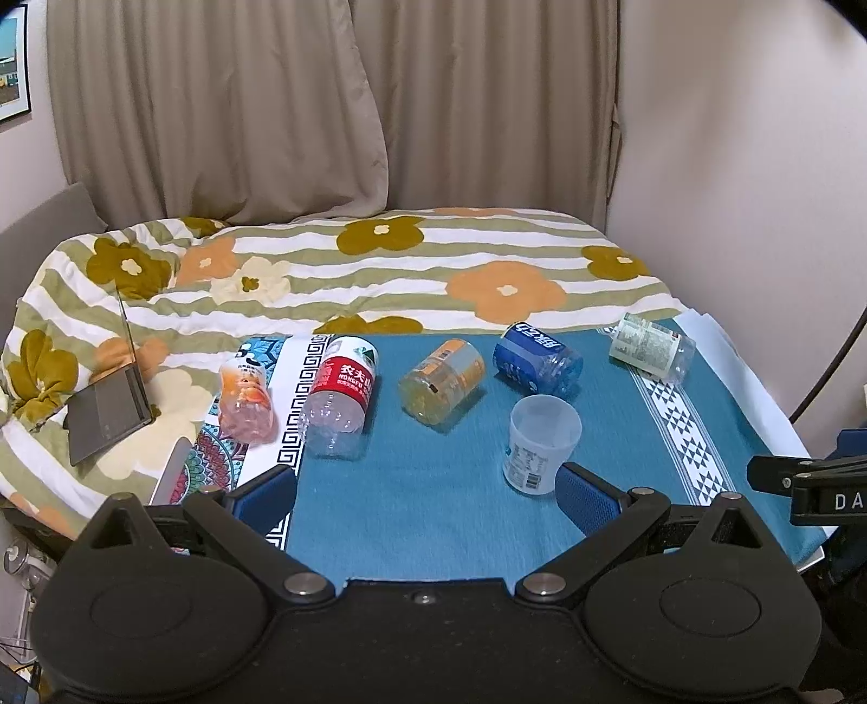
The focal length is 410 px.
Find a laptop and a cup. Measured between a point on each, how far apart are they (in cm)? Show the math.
Laptop: pixel (109, 409), depth ≈ 65.2 cm
Cup: pixel (543, 424), depth ≈ 34.2 cm
Offset in the image plane ≈ 76.0 cm
Depth offset = 65.2 - 34.2 = 31.0 cm
Distance = sqrt(offset in the image plane^2 + depth offset^2) = sqrt(76.0^2 + 31.0^2) = 82.1 cm
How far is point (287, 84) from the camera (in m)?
1.033
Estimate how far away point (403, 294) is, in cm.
93.0
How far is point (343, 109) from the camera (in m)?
1.086
